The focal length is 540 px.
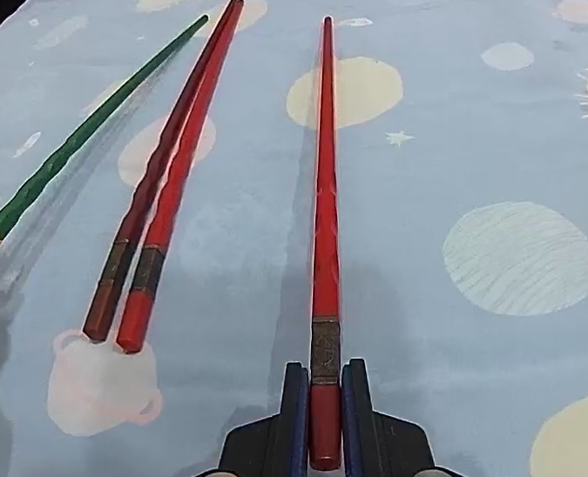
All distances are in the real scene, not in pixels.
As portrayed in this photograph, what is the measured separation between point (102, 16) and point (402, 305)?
337mm

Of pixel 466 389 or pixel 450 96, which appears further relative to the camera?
pixel 450 96

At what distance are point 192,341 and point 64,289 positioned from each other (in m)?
0.063

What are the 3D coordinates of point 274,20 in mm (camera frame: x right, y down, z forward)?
(-12, -126, 296)

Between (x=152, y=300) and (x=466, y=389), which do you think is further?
(x=152, y=300)

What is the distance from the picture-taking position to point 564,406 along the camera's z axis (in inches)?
4.95

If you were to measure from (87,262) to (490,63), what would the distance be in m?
0.195

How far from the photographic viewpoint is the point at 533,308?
0.147 m

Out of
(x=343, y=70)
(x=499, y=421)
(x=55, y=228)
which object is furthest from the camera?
(x=343, y=70)

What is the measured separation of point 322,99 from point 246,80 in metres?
0.051

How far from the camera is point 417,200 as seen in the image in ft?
0.604

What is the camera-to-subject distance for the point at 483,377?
138 mm

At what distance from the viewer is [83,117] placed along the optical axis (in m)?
0.273

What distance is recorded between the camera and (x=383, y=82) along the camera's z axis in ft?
0.767

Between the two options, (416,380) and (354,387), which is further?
(416,380)

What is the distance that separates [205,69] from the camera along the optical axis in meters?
0.268

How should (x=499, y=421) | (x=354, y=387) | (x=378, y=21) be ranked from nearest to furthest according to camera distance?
1. (x=354, y=387)
2. (x=499, y=421)
3. (x=378, y=21)

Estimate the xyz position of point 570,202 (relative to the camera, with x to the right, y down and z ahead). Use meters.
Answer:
(0.095, -0.013, 0.169)

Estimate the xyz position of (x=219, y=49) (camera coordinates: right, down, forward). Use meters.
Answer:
(-0.041, -0.103, 0.280)

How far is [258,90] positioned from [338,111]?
45mm

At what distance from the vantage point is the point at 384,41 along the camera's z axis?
0.258 meters

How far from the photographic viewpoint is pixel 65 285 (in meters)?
0.194

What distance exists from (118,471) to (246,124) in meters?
0.153
